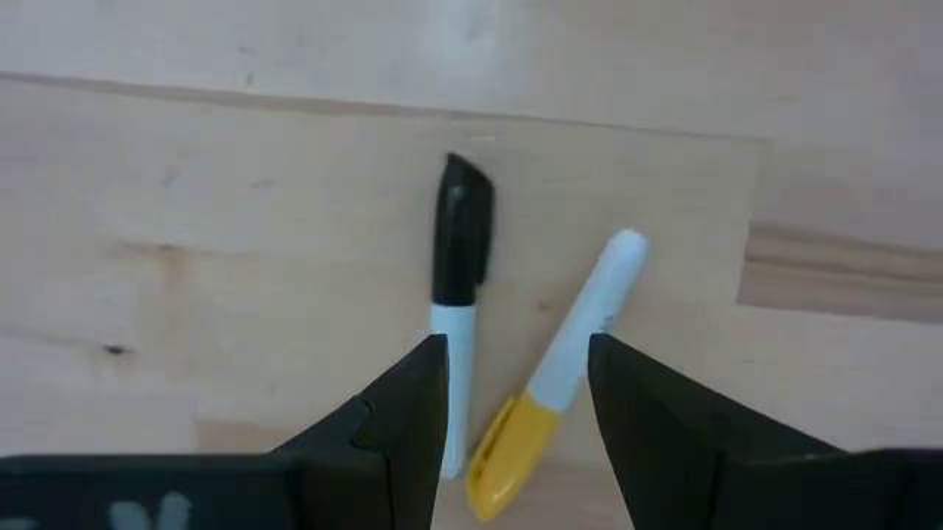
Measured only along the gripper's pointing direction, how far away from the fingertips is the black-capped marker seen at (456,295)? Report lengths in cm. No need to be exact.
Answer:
2 cm
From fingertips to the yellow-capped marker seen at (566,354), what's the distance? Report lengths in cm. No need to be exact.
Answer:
2 cm
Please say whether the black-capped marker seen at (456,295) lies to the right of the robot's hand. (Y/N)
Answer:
N
